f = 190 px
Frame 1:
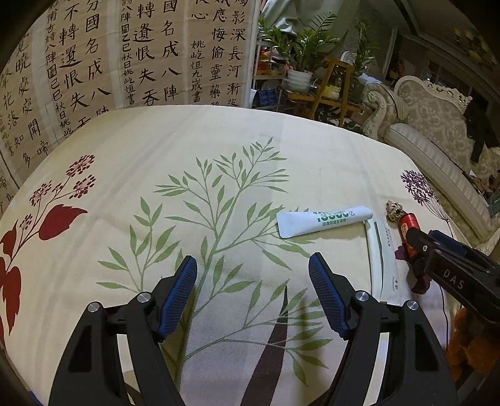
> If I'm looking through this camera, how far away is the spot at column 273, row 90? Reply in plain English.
Seen from the camera, the spot at column 273, row 90 lies at a depth of 116.7cm.
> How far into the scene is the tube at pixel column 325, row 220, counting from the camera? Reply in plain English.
The range from the camera to the tube at pixel column 325, row 220 is 15.6cm.
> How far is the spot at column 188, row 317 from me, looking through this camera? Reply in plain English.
The z-distance from the camera to the spot at column 188, row 317 is 10.5cm.
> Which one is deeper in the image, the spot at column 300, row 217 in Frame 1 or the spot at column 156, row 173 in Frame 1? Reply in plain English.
Of the spot at column 156, row 173 in Frame 1 and the spot at column 300, row 217 in Frame 1, the camera is farther from the spot at column 156, row 173 in Frame 1.
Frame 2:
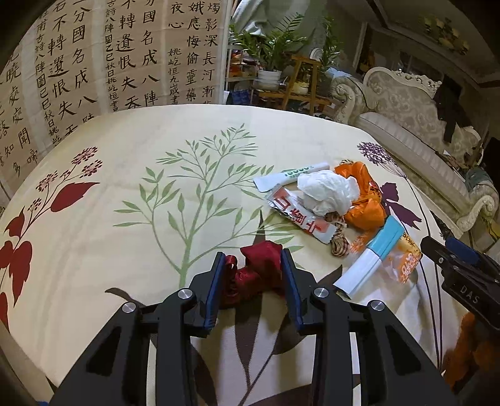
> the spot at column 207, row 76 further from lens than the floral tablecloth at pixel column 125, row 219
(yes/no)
yes
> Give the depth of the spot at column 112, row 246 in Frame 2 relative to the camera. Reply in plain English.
The z-distance from the camera to the spot at column 112, row 246 in Frame 2 is 13.3cm.
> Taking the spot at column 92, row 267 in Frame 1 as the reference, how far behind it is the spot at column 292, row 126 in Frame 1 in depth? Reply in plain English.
The difference in camera distance, the spot at column 292, row 126 in Frame 1 minus the spot at column 92, row 267 in Frame 1, is 18.6cm.
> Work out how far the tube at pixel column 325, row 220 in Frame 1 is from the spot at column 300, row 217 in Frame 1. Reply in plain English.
The actual distance between the tube at pixel column 325, row 220 in Frame 1 and the spot at column 300, row 217 in Frame 1 is close to 2.1cm.
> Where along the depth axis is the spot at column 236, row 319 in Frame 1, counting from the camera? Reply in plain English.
In camera coordinates, the spot at column 236, row 319 in Frame 1 has a depth of 10.8cm.
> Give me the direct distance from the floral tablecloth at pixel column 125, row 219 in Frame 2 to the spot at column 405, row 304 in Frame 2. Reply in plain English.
Measured point to point, the floral tablecloth at pixel column 125, row 219 in Frame 2 and the spot at column 405, row 304 in Frame 2 are 28.2cm apart.
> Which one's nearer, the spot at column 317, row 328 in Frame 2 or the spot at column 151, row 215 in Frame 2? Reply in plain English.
Of the spot at column 151, row 215 in Frame 2 and the spot at column 317, row 328 in Frame 2, the one nearer the lens is the spot at column 317, row 328 in Frame 2.
